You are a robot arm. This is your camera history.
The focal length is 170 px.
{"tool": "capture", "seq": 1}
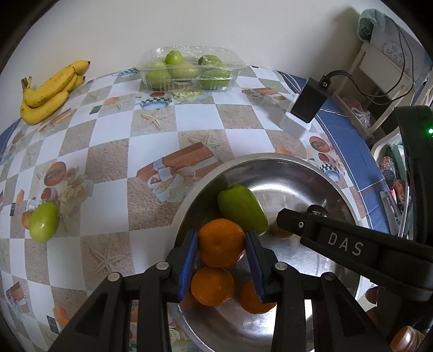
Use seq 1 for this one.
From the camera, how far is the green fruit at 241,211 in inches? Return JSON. {"answer_in": 5.8}
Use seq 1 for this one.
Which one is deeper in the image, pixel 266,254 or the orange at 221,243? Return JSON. {"answer": "orange at 221,243"}
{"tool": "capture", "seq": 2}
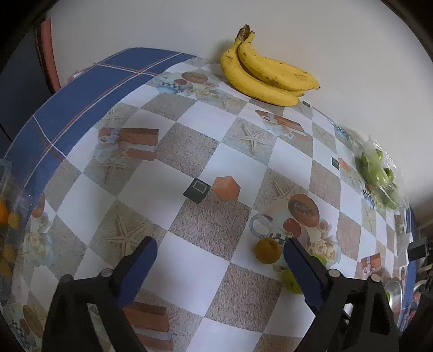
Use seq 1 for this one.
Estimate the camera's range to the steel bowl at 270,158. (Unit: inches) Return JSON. {"answer_in": 7.0}
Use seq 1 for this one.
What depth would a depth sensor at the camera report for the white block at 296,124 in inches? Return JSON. {"answer_in": 9.2}
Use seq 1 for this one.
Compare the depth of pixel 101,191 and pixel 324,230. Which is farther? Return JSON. {"answer": "pixel 101,191"}
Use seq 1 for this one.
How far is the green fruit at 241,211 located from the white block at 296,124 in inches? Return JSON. {"answer_in": 7.2}
